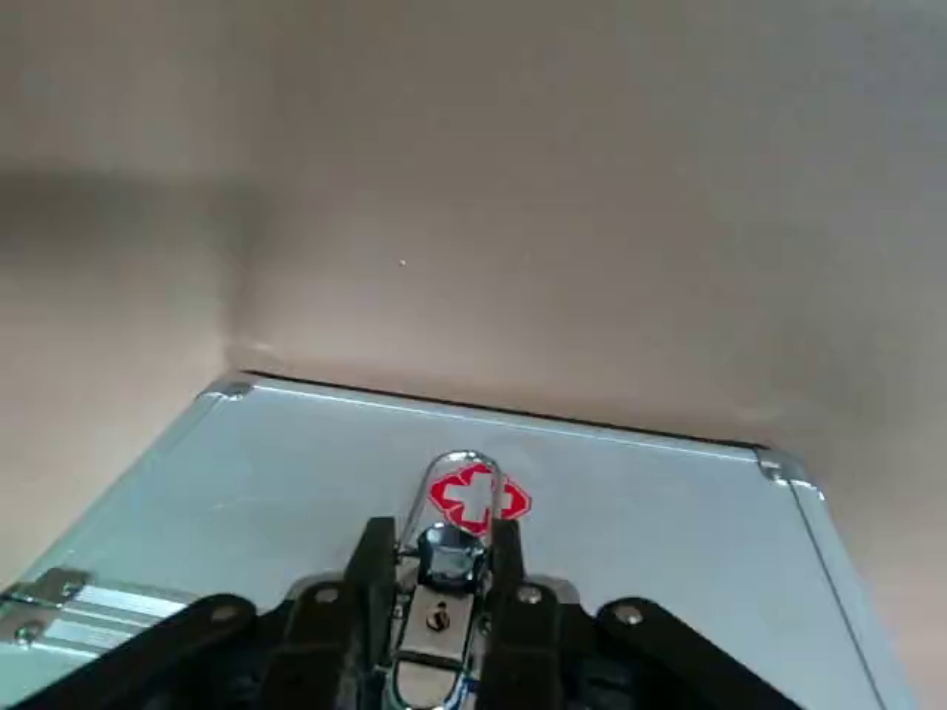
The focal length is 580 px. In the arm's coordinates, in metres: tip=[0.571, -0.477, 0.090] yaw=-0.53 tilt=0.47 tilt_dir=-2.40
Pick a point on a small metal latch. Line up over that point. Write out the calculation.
Small metal latch: at (431, 614)
Going straight down, the gripper lands at: (445, 549)
Gap right in the image ≈ 0.001 m
Gap up in the image ≈ -0.003 m
Image right, in the arm's axes = (cos(yaw), sin(yaw)) = (cos(-0.53), sin(-0.53)) = (0.863, -0.506)
Image up, in the arm's axes = (-sin(yaw), cos(yaw)) = (0.506, 0.863)
Move = gap right × image right + gap up × image up = 0.001 × (0.863, -0.506) + (-0.003) × (0.506, 0.863) = (-0.001, -0.003) m
Target = tip + move = (0.571, -0.477) + (-0.001, -0.003) = (0.570, -0.480) m
Distance to move = √((-0.001)² + (-0.003)²) = 0.003 m
Lined up before moving (within 0.02 m)? 0.003 < 0.02, so yes
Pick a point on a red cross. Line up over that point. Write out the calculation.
Red cross: at (478, 493)
Going straight down, the gripper lands at: (445, 549)
Gap right in the image ≈ 0.004 m
Gap up in the image ≈ -0.013 m (measured parallel to the ground, though from here the point appears above the landing spot)
Image right, in the arm's axes = (cos(yaw), sin(yaw)) = (cos(-0.53), sin(-0.53)) = (0.863, -0.506)
Image up, in the arm's axes = (-sin(yaw), cos(yaw)) = (0.506, 0.863)
Move = gap right × image right + gap up × image up = 0.004 × (0.863, -0.506) + (-0.013) × (0.506, 0.863) = (-0.003, -0.013) m
Target = tip + move = (0.571, -0.477) + (-0.003, -0.013) = (0.568, -0.490) m
Distance to move = √((-0.003)² + (-0.013)²) = 0.013 m
Lined up before moving (within 0.02 m)? 0.013 < 0.02, so yes
